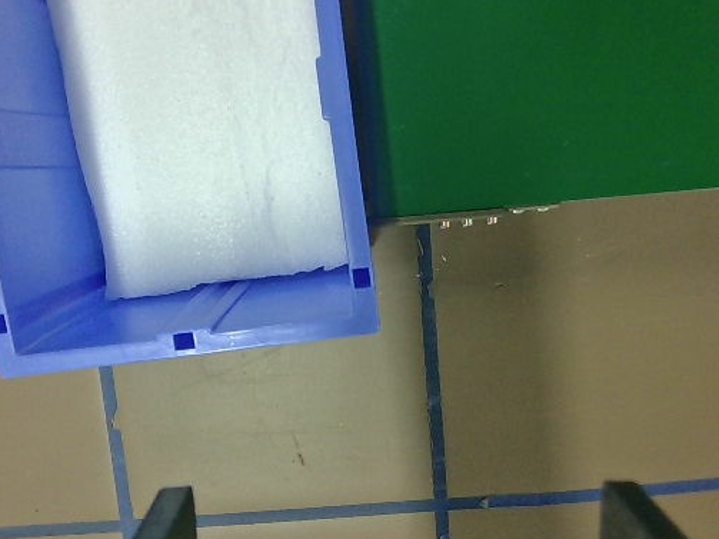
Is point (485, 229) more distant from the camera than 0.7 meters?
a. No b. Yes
a.
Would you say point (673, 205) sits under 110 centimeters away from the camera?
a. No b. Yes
b.
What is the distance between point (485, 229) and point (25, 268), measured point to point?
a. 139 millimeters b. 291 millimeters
b.
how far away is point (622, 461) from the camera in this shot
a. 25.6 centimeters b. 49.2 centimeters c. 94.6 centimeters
b.
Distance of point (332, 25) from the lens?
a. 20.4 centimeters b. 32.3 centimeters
b.
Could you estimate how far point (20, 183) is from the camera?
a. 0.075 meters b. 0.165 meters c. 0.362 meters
c.
